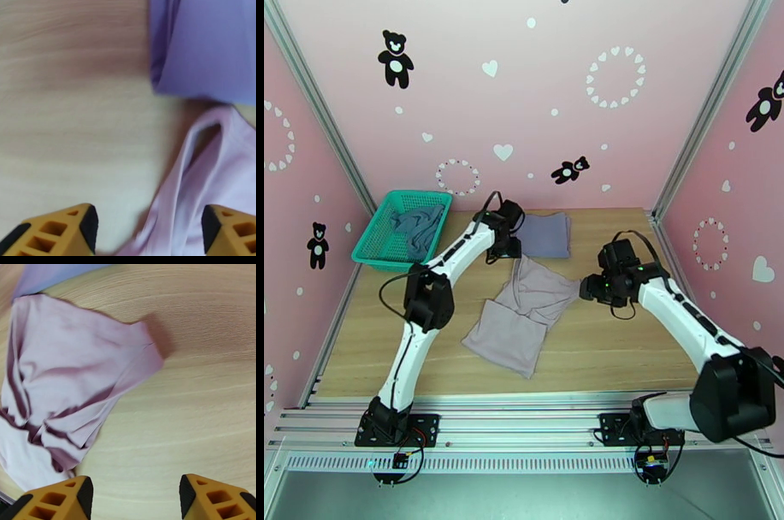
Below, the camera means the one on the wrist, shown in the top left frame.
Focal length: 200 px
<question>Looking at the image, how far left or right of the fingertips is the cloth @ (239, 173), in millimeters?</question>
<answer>Right: 93 millimeters.</answer>
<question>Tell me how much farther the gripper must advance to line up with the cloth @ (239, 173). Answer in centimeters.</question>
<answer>7.7 centimeters.</answer>
